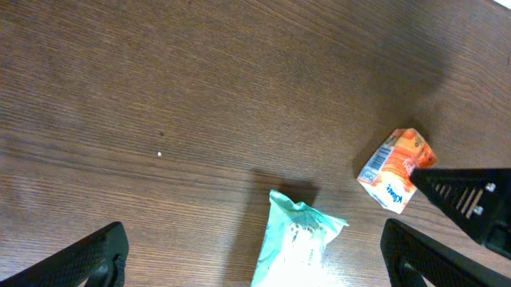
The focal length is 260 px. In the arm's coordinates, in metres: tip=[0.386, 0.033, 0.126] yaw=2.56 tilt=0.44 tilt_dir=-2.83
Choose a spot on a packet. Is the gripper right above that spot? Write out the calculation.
Packet: at (405, 154)
Spot straight below the gripper: (210, 164)
Error right in the picture ≈ 0.191 m
Error up in the picture ≈ 0.006 m
Picture right, in the arm's axes = (cos(yaw), sin(yaw)) = (cos(2.56), sin(2.56)) = (-0.836, 0.549)
Picture up, in the arm's axes = (-sin(yaw), cos(yaw)) = (-0.549, -0.836)
Move = error right * picture right + error up * picture up = 0.191 * (-0.836, 0.549) + 0.006 * (-0.549, -0.836) = (-0.163, 0.100) m
Target = tip + move = (0.386, 0.033) + (-0.163, 0.100) = (0.223, 0.133) m
Distance to move = sqrt((-0.163)^2 + 0.100^2) = 0.191 m
Lined up (within 0.02 m)? 0.191 >= 0.02, so no
